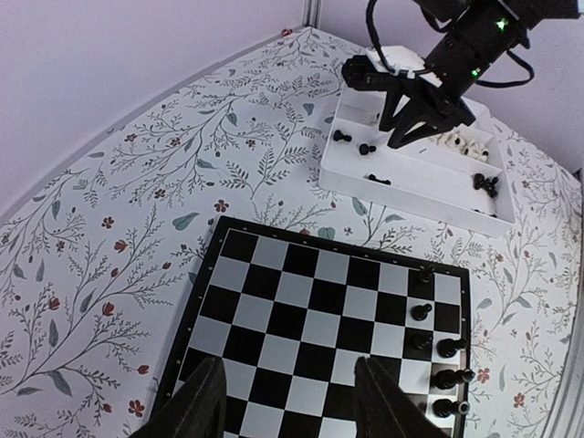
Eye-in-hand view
Q1. What is the distance between the camera and the spot at pixel (166, 191)?
A1. 35.9 cm

Q2. The spot at pixel (354, 208) is less than 19 cm from camera, true?
A2. No

Q3. Say which is nearer to the lens: the spot at pixel (245, 295) or the spot at pixel (276, 192).
A3. The spot at pixel (245, 295)

Q4. does the camera sit more than 80 cm from the spot at pixel (335, 218)
A4. No

Q5. What's the range from the camera to the spot at pixel (296, 207)?
A5. 35.8 cm

Q6. In this picture, how far from the camera is the spot at pixel (236, 189)?
A6. 36.7 cm

